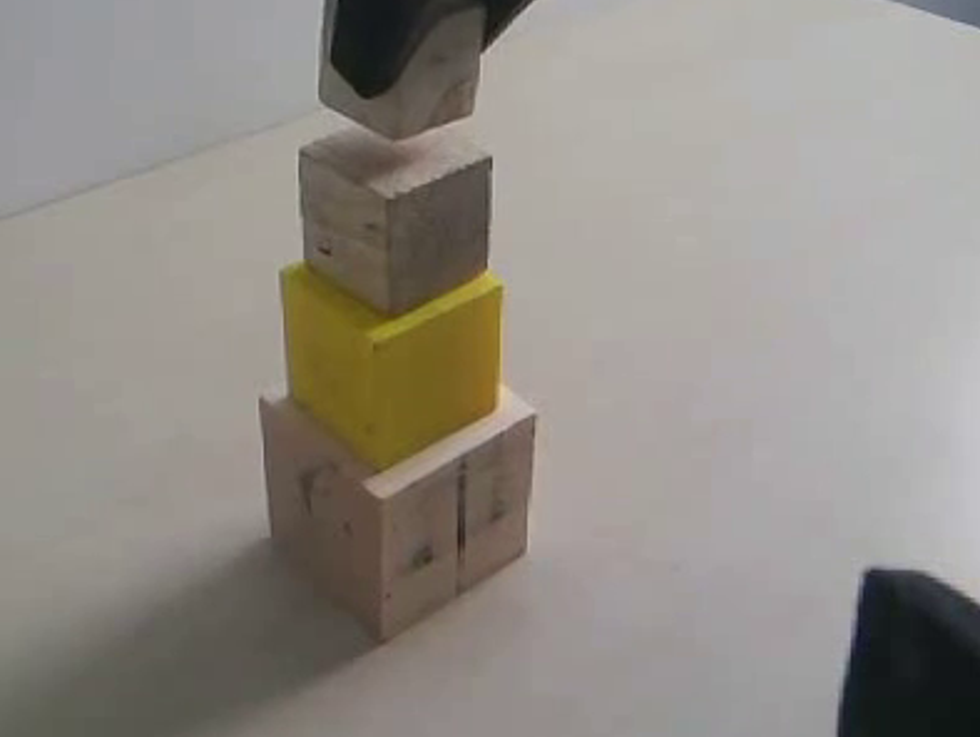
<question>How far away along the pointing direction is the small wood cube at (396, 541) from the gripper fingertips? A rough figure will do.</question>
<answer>30 cm</answer>
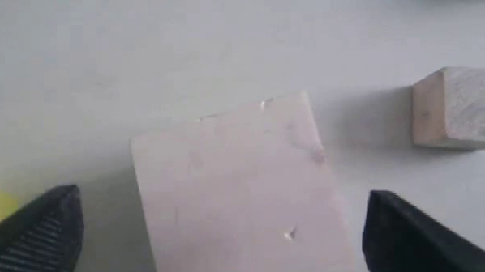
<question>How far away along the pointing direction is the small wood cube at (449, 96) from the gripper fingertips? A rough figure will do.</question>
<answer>9 cm</answer>
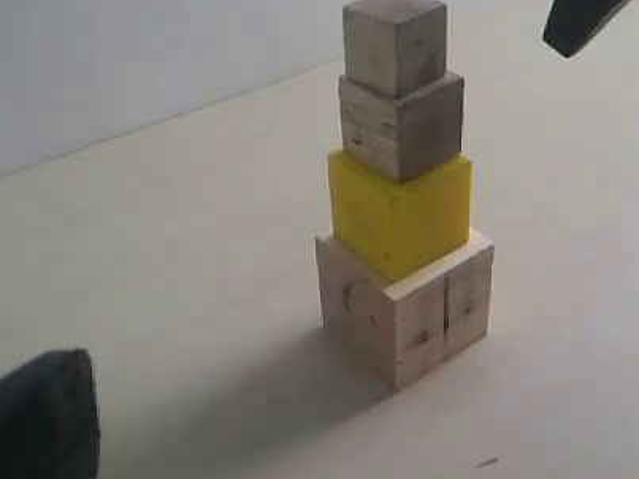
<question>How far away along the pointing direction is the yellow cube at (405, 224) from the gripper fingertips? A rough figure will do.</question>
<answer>30 cm</answer>
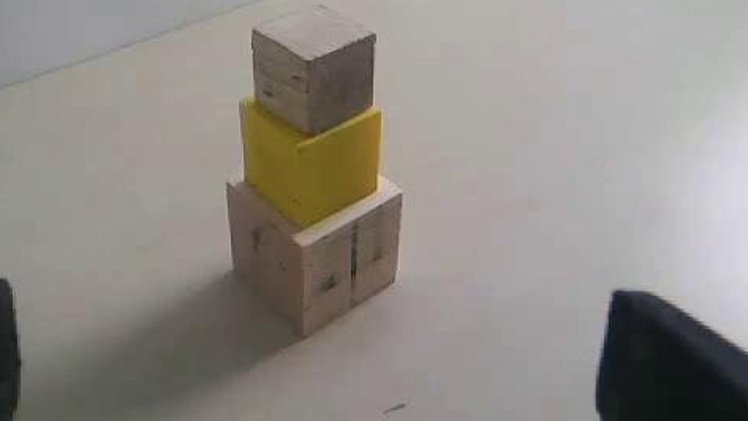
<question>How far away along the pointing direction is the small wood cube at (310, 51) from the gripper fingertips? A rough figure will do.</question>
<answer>29 cm</answer>
